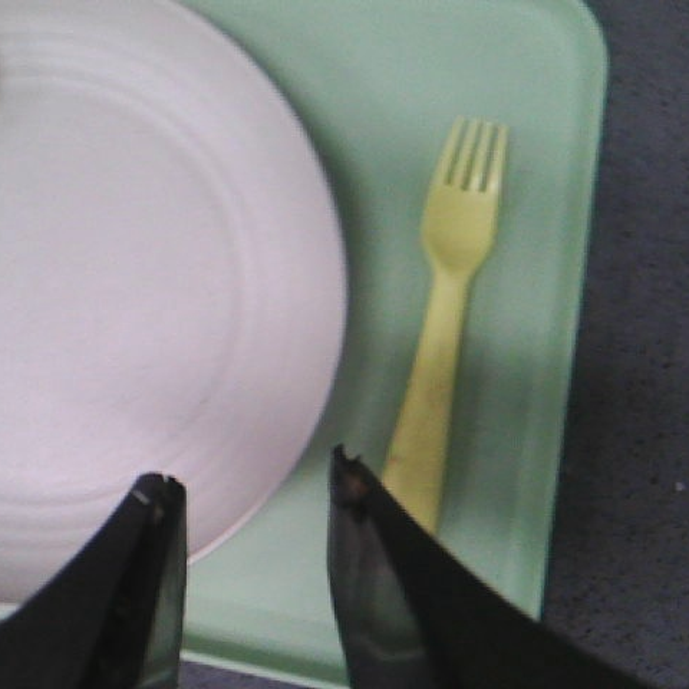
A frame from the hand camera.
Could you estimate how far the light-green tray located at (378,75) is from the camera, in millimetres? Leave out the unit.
267
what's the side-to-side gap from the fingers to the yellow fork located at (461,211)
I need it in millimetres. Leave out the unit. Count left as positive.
-77
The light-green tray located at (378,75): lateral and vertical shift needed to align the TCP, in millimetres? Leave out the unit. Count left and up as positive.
-47, 66
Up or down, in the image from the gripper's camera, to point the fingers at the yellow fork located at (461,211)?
up
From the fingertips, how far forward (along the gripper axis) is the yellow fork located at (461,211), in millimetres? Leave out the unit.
161
